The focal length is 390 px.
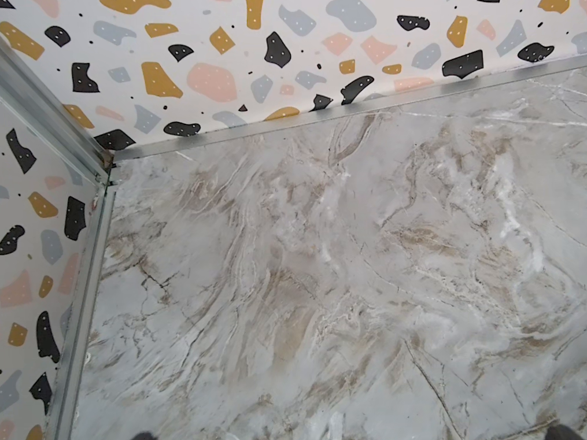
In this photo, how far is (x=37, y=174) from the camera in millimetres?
523

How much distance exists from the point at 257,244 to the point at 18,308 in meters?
0.257

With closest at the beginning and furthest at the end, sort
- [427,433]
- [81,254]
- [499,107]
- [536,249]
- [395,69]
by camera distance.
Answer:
[427,433], [536,249], [499,107], [395,69], [81,254]

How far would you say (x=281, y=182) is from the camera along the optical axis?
486 mm

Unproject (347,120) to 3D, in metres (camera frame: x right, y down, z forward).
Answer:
(0.074, -0.121, 0.511)

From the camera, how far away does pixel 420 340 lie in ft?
1.157

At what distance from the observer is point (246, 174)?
1.658 ft

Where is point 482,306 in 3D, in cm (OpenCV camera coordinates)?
(18.2, 7.8, 35.2)

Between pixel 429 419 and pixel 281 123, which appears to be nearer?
pixel 429 419

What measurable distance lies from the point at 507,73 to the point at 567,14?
90 mm

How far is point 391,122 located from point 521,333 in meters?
0.282

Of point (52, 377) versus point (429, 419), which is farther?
point (52, 377)

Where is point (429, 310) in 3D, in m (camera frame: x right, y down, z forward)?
(0.134, 0.083, 0.364)

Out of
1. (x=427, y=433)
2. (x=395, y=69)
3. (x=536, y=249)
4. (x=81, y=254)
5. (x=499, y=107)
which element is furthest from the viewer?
(x=81, y=254)

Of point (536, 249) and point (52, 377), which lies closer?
point (536, 249)

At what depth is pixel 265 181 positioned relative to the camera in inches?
19.38

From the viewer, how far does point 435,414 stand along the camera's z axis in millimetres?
319

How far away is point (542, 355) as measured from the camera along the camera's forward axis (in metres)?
0.317

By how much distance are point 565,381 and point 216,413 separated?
1.026ft

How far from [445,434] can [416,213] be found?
20.7 cm

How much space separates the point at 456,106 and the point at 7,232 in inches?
20.89

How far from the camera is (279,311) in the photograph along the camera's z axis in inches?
15.92

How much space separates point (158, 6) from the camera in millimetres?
444
